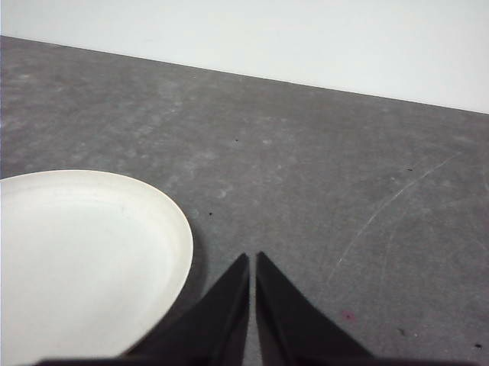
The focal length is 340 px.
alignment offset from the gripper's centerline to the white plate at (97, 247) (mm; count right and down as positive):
-121, 75
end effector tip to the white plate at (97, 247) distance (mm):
194
